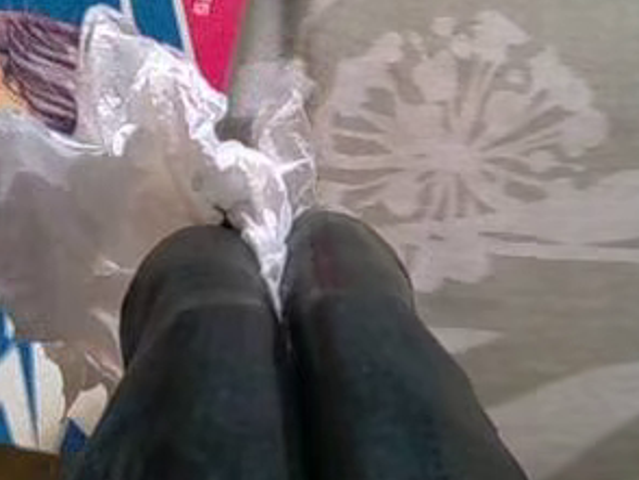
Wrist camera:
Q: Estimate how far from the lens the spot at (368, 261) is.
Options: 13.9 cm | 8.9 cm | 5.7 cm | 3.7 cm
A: 8.9 cm
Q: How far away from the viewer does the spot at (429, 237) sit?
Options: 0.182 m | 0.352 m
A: 0.182 m
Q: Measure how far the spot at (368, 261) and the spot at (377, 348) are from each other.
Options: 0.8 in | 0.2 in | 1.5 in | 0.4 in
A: 0.8 in
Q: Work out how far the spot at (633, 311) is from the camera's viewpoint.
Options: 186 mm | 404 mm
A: 186 mm
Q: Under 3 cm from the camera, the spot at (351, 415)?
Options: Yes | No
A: No
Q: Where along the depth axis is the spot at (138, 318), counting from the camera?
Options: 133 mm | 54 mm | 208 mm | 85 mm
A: 85 mm
